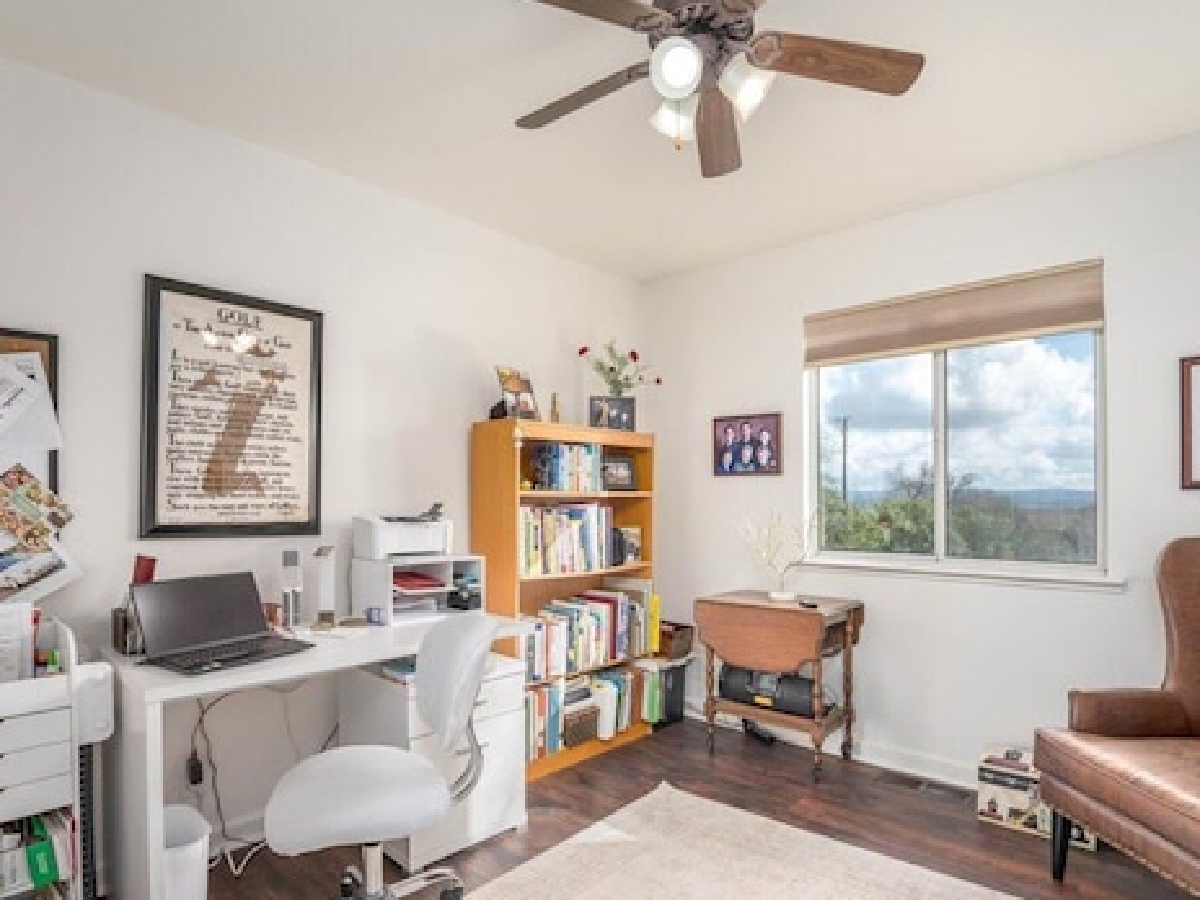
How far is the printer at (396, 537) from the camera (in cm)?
270.5
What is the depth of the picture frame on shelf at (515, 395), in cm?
319.9
